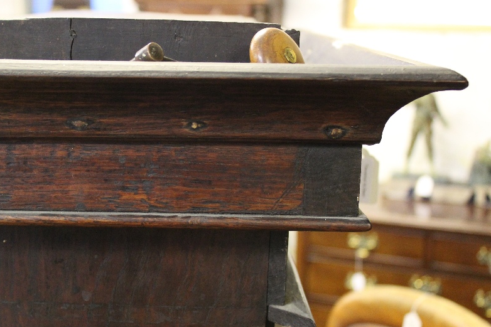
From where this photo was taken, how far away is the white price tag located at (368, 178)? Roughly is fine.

It's roughly 57 centimeters from the lens.

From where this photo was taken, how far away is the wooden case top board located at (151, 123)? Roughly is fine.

It's roughly 44 centimeters from the lens.

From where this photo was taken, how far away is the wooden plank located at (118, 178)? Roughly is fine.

It's roughly 45 centimeters from the lens.

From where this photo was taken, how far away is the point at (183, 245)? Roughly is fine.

It's roughly 49 centimeters from the lens.

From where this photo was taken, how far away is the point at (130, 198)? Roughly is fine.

It's roughly 45 centimeters from the lens.

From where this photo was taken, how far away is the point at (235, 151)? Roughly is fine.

It's roughly 45 centimeters from the lens.

